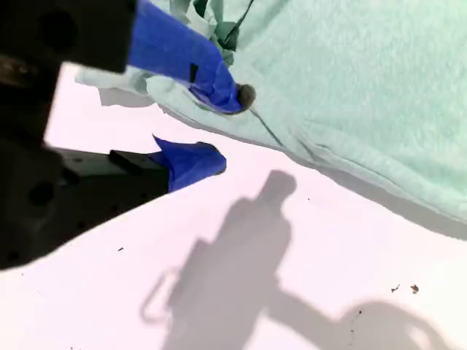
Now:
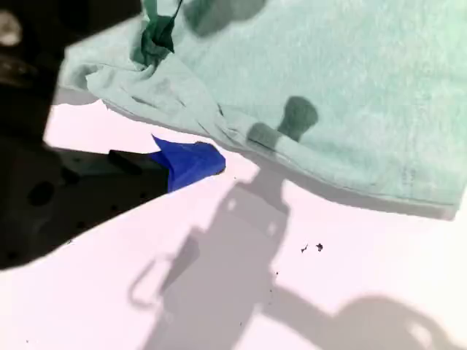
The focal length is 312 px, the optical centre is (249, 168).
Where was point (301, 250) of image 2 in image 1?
[393, 291]
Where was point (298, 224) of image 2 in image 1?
[390, 260]
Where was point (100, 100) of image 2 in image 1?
[156, 104]
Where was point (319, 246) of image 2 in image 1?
[416, 288]
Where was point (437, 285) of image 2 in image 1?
out of view
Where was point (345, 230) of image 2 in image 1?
[452, 275]
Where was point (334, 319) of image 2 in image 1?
out of view
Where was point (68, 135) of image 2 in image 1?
[122, 139]
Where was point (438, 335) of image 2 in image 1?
out of view
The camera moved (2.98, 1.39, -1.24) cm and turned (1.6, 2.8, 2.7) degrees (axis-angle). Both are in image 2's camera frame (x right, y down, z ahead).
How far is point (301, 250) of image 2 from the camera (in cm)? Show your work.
Match in image 1: (393, 291)
Lens distortion: too large to triangulate
Depth ~ 13.9 cm
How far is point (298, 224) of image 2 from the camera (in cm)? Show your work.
Match in image 1: (390, 260)
Lens distortion: too large to triangulate
Depth ~ 14.2 cm
